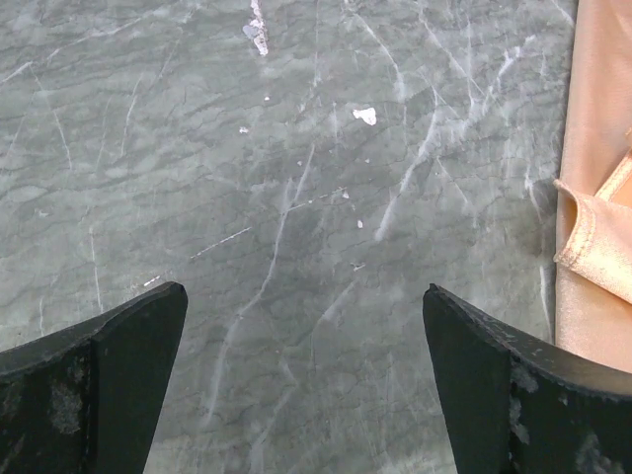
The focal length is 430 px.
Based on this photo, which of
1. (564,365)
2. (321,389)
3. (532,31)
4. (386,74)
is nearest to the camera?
(564,365)

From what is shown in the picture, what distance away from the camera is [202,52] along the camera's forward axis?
9.03 inches

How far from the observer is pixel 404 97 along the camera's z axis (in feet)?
0.75

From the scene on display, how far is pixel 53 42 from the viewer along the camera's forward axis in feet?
0.74

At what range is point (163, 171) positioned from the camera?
20.1cm

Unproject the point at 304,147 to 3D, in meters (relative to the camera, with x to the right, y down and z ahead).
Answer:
(-0.006, -0.044, 0.212)

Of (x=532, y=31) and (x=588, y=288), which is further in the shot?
(x=532, y=31)

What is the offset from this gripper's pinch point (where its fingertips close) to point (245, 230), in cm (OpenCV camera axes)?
(-2.7, -2.1, 4.4)

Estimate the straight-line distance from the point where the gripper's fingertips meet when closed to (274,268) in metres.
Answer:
0.04

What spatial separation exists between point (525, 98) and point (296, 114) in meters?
0.13

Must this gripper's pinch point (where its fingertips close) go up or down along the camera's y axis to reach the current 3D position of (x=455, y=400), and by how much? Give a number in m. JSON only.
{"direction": "down", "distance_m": 0.025}

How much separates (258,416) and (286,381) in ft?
0.06

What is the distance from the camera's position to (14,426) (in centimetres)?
6.6

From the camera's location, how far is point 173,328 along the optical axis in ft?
0.45

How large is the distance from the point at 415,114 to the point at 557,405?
18.5 centimetres

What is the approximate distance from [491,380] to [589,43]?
0.25 m

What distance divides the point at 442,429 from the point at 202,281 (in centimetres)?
11.5

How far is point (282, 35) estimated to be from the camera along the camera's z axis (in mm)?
238

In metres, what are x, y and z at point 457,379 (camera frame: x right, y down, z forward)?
(0.037, 0.037, 0.111)

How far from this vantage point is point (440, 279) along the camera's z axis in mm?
191

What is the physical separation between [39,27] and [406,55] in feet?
0.66

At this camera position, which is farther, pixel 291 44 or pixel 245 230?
pixel 291 44

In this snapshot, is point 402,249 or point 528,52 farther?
point 528,52

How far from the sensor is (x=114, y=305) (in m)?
0.18

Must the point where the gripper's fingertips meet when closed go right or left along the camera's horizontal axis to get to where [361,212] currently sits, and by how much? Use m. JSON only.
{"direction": "right", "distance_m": 0.026}

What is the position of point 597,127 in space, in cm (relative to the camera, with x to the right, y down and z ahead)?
(15.3, -5.9, 22.8)

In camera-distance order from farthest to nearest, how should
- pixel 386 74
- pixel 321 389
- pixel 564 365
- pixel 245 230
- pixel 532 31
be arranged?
pixel 532 31 → pixel 386 74 → pixel 245 230 → pixel 321 389 → pixel 564 365
